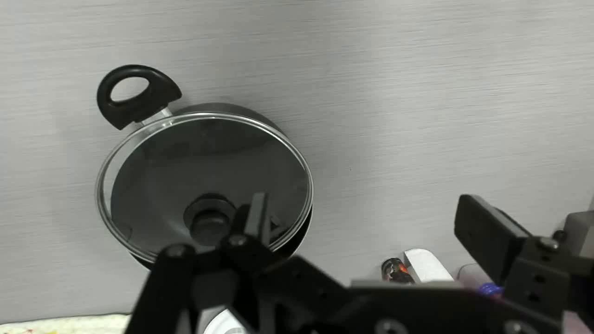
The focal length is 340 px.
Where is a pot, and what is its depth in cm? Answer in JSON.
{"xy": [176, 196], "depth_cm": 50.4}
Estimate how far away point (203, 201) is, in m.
0.371
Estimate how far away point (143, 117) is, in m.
0.370
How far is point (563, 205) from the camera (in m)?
0.643
